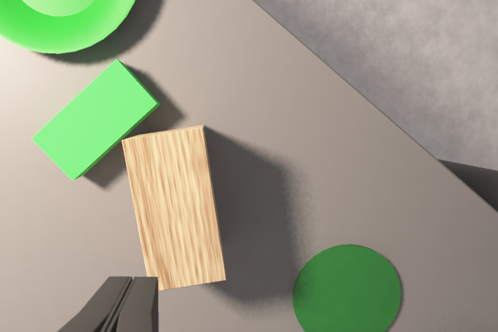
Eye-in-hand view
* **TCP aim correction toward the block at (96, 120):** Left: 6.5 cm, up: 6.5 cm.
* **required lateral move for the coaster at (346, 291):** Right.
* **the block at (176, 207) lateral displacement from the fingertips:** Right: 0.2 cm.
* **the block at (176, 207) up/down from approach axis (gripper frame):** Up: 0.5 cm.
